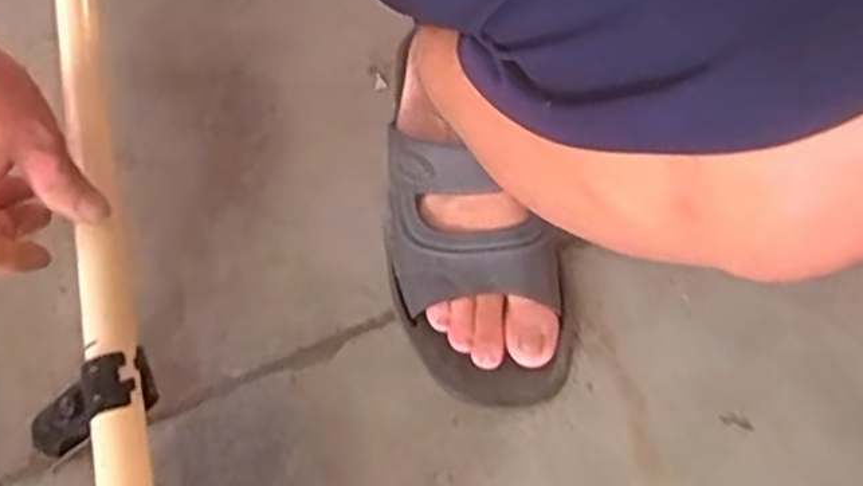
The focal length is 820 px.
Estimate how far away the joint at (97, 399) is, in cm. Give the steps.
Edge pixels: (31, 435), (150, 368)
Physical size ≈ 7.9 cm
Size in the image = sqrt((150 - 31)^2 + (435 - 368)^2) = 137 px
Distance = focal length * physical size / size in the image = 820 * 7.9 / 137 = 47.3 cm
